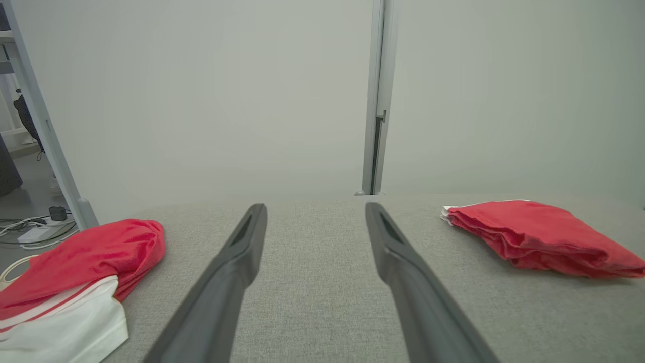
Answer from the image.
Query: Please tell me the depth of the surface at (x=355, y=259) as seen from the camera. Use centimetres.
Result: About 31.3 cm.
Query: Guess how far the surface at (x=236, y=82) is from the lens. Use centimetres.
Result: About 68.9 cm.
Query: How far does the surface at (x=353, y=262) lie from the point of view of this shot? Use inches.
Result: About 12.1 in.
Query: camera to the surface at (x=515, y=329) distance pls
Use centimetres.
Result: About 22.3 cm.
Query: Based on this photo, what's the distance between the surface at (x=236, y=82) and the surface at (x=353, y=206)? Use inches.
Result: About 20.0 in.
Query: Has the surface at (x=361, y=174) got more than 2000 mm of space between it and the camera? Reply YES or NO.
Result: NO.
